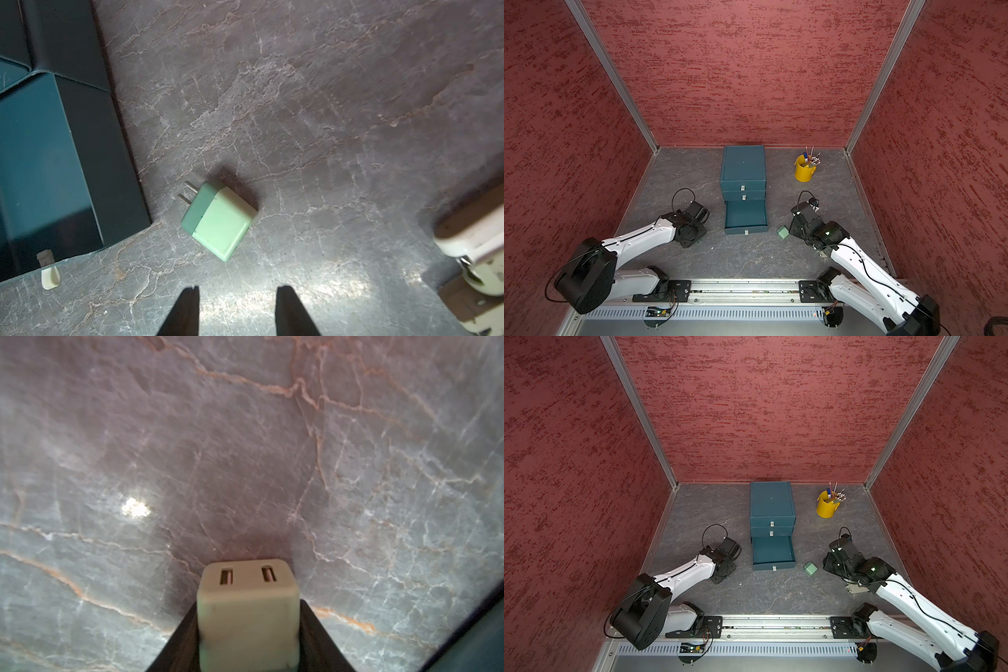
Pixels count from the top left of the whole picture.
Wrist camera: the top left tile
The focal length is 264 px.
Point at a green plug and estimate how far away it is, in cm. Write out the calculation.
Position in the image: (217, 225)
Edge pixels: (194, 237), (231, 189)
Apparent size = √((231 − 194)² + (237 − 189)²) = 61 px
Real size ≈ 4.4 cm
Depth = focal length × real size / apparent size = 264 × 4.4 / 61 = 19.0 cm
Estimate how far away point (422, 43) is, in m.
0.182
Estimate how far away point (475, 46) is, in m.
0.172
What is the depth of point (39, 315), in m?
0.282
